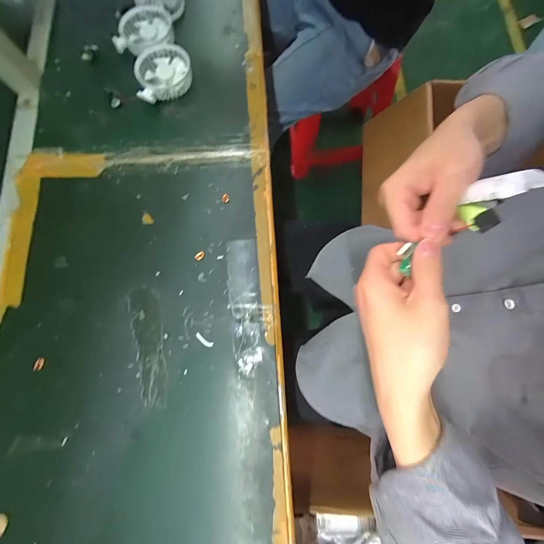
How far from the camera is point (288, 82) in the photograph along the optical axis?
0.688 m

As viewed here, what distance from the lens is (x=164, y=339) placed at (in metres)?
0.385

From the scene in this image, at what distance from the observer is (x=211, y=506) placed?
33.8cm

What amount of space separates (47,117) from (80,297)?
13.39 inches

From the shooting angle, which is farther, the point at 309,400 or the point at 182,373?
the point at 309,400

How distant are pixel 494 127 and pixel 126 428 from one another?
0.545m

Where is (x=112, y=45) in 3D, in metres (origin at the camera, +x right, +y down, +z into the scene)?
(-0.282, -0.401, 0.480)

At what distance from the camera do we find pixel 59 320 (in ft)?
1.302

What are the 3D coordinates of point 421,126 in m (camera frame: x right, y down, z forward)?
(0.427, -0.413, 0.771)

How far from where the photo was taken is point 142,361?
0.377 m

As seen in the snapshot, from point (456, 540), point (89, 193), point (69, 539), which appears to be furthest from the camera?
point (89, 193)

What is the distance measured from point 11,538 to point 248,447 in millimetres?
306

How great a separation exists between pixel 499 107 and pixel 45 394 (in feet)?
2.082

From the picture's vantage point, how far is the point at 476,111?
0.847 feet

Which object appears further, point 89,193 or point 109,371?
point 89,193

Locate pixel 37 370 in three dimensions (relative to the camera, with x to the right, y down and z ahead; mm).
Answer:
(-320, 134, 369)

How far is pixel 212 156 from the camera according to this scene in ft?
1.472

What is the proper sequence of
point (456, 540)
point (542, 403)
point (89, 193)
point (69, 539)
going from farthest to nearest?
point (89, 193)
point (69, 539)
point (542, 403)
point (456, 540)

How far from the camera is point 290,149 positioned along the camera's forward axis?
1.116 m

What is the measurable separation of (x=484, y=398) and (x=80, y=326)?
0.534 meters

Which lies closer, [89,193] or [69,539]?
[69,539]

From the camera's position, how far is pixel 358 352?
46.0cm

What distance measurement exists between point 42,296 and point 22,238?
10.0cm
